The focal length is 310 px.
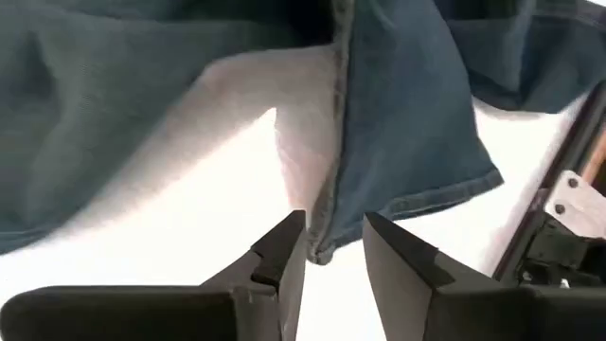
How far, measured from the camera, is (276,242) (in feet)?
0.262

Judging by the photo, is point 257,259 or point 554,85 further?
point 554,85

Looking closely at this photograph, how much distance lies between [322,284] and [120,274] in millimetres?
159

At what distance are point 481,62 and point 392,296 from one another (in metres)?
0.271

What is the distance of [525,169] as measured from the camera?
307 millimetres

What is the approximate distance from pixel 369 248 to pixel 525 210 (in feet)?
0.934

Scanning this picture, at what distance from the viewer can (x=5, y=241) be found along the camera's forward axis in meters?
0.205

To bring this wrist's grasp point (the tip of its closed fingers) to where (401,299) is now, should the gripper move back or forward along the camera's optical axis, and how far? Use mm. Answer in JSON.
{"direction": "back", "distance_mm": 26}

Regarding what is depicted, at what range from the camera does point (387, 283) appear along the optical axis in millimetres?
90

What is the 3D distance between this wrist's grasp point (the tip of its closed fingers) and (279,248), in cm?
3.6

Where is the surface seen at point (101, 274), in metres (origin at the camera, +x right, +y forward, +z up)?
(-0.153, 0.230, -0.077)

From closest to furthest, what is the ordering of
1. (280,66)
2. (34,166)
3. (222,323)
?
(222,323) < (34,166) < (280,66)

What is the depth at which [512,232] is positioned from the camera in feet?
0.979

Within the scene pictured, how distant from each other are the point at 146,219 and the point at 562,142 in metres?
0.410

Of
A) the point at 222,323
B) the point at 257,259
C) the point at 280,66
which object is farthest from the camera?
the point at 280,66

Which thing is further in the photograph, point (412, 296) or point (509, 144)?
point (509, 144)

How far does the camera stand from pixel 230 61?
0.874 feet

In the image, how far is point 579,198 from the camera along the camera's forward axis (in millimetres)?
289

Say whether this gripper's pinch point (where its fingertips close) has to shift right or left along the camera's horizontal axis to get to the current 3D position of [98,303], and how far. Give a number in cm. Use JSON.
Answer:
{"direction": "left", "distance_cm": 3.4}

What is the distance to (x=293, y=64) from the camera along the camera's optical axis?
27.7 centimetres

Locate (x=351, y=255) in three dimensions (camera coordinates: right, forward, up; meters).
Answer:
(0.042, 0.267, -0.072)

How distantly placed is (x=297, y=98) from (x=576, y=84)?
0.270m

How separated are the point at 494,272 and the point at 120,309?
0.337 meters

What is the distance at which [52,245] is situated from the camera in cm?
22.6

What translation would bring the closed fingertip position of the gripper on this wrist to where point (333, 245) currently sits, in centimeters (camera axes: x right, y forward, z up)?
(1.4, 14.6, -4.3)

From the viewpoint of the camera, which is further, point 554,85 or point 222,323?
point 554,85

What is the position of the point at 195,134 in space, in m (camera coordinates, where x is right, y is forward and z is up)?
(-0.090, 0.254, 0.031)
